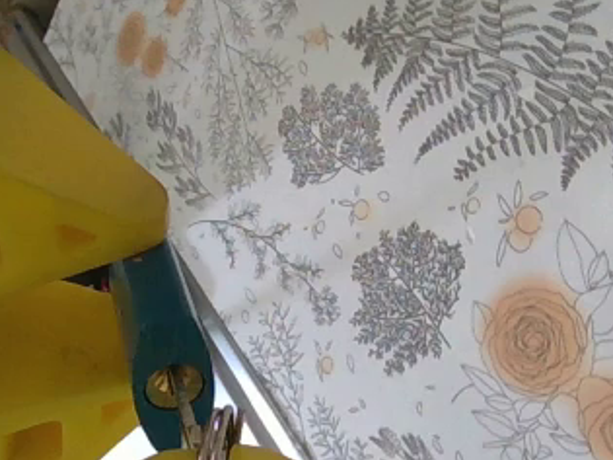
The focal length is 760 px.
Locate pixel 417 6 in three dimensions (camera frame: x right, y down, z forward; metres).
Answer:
(0.049, -0.099, 0.344)

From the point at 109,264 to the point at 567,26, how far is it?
0.234 metres

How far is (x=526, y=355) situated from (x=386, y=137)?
113mm

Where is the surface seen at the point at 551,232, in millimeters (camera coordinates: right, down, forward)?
(87, 1, 286)

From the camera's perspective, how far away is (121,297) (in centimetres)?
10.9

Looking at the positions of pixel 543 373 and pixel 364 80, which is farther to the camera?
pixel 364 80

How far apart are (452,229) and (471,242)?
1.0 centimetres

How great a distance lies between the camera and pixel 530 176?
0.295m

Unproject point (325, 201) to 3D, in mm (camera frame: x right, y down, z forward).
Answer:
(8, -14, 367)

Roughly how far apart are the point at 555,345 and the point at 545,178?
2.36 inches

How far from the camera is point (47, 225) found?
0.098m

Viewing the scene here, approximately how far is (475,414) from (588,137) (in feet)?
0.357

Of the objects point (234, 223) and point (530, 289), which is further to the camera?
point (234, 223)

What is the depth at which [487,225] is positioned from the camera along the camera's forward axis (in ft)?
1.001

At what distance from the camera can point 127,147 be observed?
508 millimetres

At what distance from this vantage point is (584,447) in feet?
0.879

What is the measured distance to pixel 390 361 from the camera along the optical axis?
12.95 inches

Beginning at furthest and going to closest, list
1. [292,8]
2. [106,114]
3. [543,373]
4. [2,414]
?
[106,114] > [292,8] > [543,373] > [2,414]

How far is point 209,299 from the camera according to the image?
16.61 inches

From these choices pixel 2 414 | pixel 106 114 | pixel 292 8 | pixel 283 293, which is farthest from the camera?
pixel 106 114

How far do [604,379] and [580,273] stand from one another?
3.6 centimetres

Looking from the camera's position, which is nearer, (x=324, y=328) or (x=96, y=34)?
(x=324, y=328)

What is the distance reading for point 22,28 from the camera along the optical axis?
2.217ft
